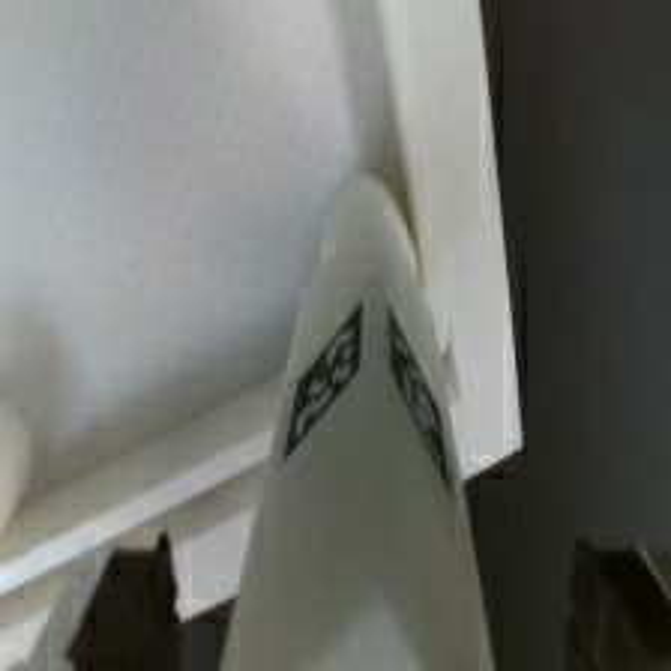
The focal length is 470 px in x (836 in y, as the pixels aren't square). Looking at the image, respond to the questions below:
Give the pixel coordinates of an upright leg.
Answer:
(360, 450)

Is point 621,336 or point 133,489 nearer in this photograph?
point 133,489

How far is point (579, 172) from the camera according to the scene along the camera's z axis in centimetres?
19.1

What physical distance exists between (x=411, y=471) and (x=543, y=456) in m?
0.164

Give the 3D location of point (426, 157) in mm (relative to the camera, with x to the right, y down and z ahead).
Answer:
(29, -33, 158)

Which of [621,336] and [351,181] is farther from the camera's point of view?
[621,336]

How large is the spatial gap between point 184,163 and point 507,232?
0.130 metres

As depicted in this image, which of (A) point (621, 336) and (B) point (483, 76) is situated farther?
(A) point (621, 336)

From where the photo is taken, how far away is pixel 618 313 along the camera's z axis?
0.206 meters

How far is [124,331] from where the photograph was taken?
0.195 metres

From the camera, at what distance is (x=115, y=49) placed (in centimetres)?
17.0

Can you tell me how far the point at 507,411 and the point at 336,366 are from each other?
10.2cm

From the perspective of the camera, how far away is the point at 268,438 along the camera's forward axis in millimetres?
180

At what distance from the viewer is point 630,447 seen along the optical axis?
0.222 m

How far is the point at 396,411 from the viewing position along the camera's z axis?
0.087 meters

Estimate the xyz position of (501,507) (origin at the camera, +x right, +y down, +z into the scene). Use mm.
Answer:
(77, 48, 226)

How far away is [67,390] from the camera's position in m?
0.199

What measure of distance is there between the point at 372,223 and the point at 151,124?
0.287 feet
